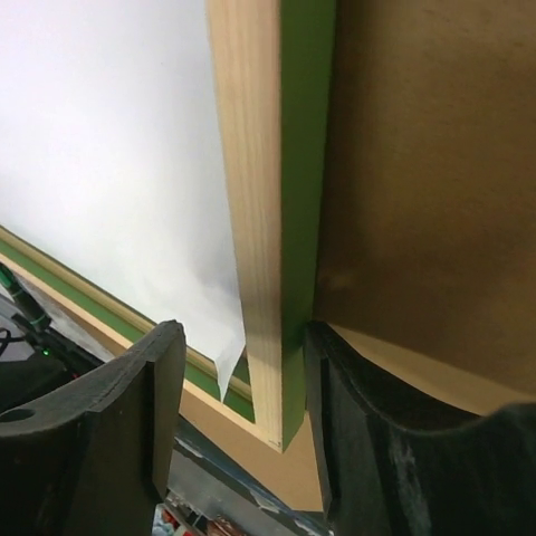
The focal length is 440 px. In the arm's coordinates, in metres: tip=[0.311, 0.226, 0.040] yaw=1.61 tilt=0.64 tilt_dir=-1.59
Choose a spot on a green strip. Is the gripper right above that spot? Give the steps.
Green strip: at (195, 374)
Spot straight below the gripper: (244, 328)
Gap right in the picture ≈ -0.039 m
Gap up in the picture ≈ -0.081 m
Picture right, in the arm's axes = (cos(yaw), sin(yaw)) = (cos(1.61), sin(1.61)) = (-0.039, 0.999)
Picture up, in the arm's axes = (-sin(yaw), cos(yaw)) = (-0.999, -0.039)
Move = gap right × picture right + gap up × picture up = -0.039 × (-0.039, 0.999) + (-0.081) × (-0.999, -0.039) = (0.082, -0.036) m
Goal = tip + move = (0.311, 0.226) + (0.082, -0.036) = (0.393, 0.190) m
Distance to move = √(0.082² + (-0.036)²) = 0.090 m
Lined up (within 0.02 m)? 0.090 ≥ 0.02, so no
